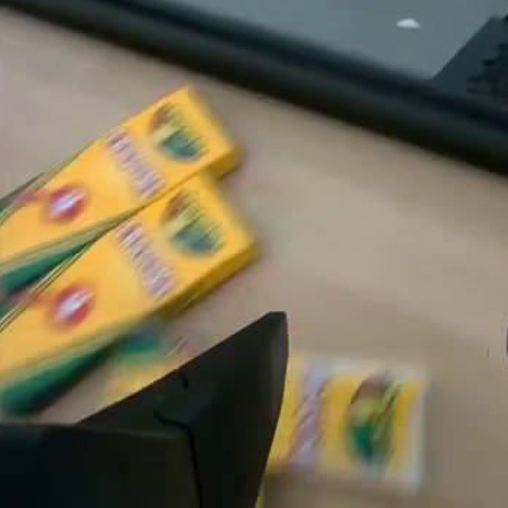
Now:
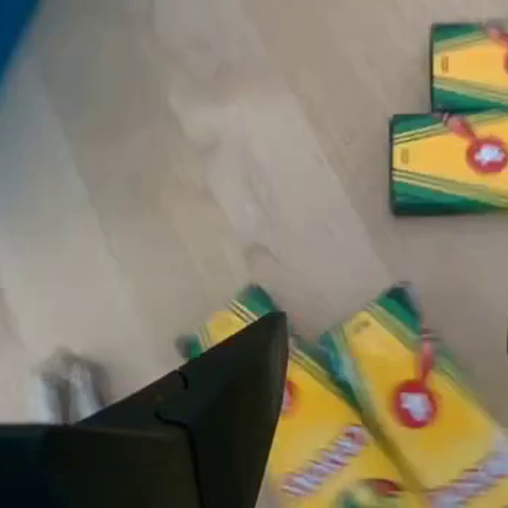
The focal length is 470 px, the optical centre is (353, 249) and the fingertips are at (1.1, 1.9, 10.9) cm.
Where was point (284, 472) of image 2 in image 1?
out of view
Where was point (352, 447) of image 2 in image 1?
out of view
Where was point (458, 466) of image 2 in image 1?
out of view
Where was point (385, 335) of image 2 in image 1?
out of view
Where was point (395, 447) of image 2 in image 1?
out of view
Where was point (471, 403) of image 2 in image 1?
out of view
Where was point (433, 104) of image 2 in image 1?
[0, 294]
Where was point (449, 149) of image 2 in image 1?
[28, 328]
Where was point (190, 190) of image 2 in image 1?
out of view
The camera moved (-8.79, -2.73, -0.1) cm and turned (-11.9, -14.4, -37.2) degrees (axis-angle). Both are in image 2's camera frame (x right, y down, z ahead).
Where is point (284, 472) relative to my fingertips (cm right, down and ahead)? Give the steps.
In image 1: out of view, so can't triangulate
Estimated depth ≈ 15.6 cm
Right of the camera = (x - centre x) × depth / focal length = (284 - 353) × 15.6 / 470 = -2.3 cm
Down from the camera = (y - centre y) × depth / focal length = (472 - 249) × 15.6 / 470 = 7.4 cm
Offset = (right, down, depth) - fingertips = (-2.3, 7.4, 15.6) - (1.1, 1.9, 10.9) = (-3.4, 5.5, 4.7) cm
If I closed now, would that point be between the fingertips? no
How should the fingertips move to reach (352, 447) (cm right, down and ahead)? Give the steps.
In image 1: out of view, so can't triangulate
Estimated depth ≈ 15.5 cm
Right of the camera = (x - centre x) × depth / focal length = (352 - 353) × 15.5 / 470 = 0.0 cm
Down from the camera = (y - centre y) × depth / focal length = (447 - 249) × 15.5 / 470 = 6.5 cm
Offset = (right, down, depth) - fingertips = (0.0, 6.5, 15.5) - (1.1, 1.9, 10.9) = (-1.1, 4.6, 4.6) cm
If I closed now, would that point be between the fingertips? no
